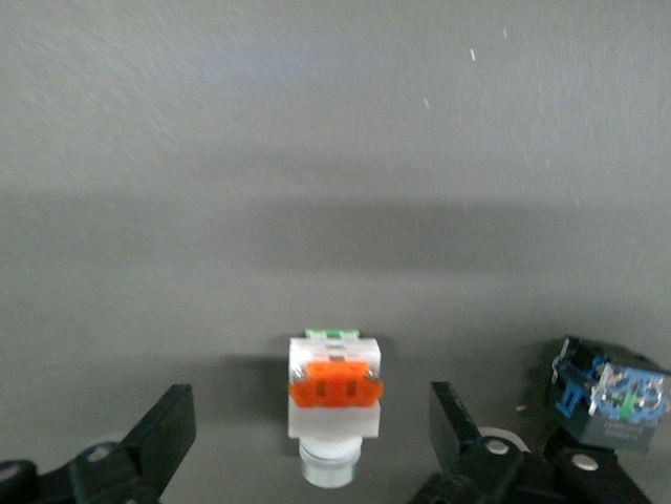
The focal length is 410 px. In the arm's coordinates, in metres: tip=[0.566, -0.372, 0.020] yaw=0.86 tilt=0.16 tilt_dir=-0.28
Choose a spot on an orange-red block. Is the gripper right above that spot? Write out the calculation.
Orange-red block: at (333, 404)
Where the gripper would land: (313, 410)
Error right in the image: about 0.008 m
Error up in the image: about 0.006 m
Image right, in the arm's axes = (cos(yaw), sin(yaw)) = (cos(0.86), sin(0.86)) = (0.652, 0.758)
Image up, in the arm's axes = (-sin(yaw), cos(yaw)) = (-0.758, 0.652)
Move = error right * image right + error up * image up = 0.008 * (0.652, 0.758) + 0.006 * (-0.758, 0.652) = (0.001, 0.010) m
New position = tip + move = (0.566, -0.372) + (0.001, 0.010) = (0.567, -0.362) m
Distance to move = sqrt(0.001^2 + 0.010^2) = 0.010 m
Lined up (within 0.02 m)? 0.010 < 0.02, so yes
